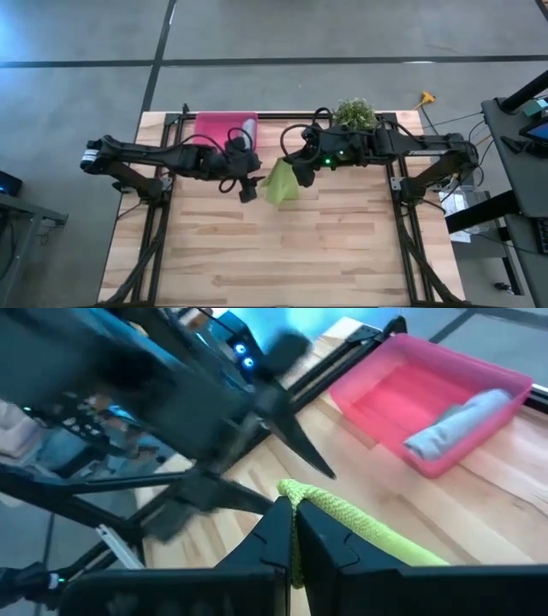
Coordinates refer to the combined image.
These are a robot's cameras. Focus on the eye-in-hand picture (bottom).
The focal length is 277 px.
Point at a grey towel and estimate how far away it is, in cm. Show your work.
Location: (467, 419)
Edges: (415, 453), (505, 391)
Span in the image = sqrt((505 - 415)^2 + (453 - 391)^2) = 109 px
Actual span ≈ 15.3 cm
Depth = focal length * actual span / span in the image = 277 * 15.3 / 109 = 38.9 cm
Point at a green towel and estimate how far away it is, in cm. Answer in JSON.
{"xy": [294, 493], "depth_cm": 10.4}
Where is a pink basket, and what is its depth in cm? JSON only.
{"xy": [386, 389], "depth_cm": 57.1}
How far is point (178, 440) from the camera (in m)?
0.173
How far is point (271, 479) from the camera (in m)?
0.576
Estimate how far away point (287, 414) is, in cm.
22.8
